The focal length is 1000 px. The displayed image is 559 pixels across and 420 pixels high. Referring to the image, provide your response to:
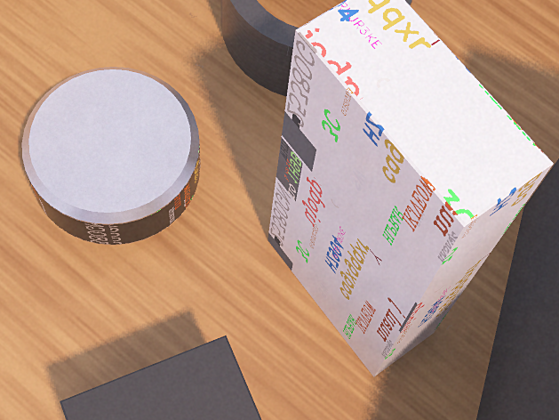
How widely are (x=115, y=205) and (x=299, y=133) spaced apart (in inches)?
4.87

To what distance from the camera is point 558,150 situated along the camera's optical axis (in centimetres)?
53.0

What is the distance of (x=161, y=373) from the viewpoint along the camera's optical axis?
0.393 metres

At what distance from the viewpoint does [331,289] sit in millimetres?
453

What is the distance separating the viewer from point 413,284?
0.364m

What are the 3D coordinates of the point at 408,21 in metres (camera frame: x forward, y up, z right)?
(0.331, 0.062, 0.043)

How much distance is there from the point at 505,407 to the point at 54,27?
0.309 meters

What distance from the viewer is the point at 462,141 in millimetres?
314

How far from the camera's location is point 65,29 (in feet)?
1.775

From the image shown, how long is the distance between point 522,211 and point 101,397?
0.796ft

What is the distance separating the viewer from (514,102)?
54.0cm

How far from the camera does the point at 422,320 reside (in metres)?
0.420

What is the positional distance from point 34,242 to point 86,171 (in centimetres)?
5.0

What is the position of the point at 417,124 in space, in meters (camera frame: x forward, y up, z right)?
(0.316, 0.027, 0.043)

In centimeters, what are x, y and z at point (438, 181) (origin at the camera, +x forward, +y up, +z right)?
(30.8, 0.9, 4.9)

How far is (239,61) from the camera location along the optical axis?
533 millimetres
